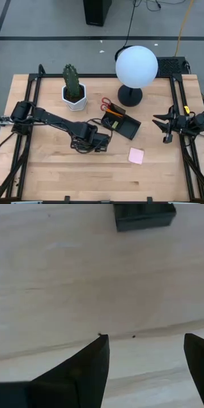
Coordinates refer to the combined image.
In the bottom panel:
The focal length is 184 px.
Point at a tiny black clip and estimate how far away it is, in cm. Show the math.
Position in the image: (144, 217)
Edges: (114, 218), (173, 218)
Span in the image = 173 − 114 = 59 px
True span ≈ 3.4 cm
Distance from the camera = focal length × true span ÷ span in the image = 184 × 3.4 ÷ 59 = 10.6 cm
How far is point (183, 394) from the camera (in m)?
0.187
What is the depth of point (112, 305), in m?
0.132
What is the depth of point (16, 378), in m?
0.151
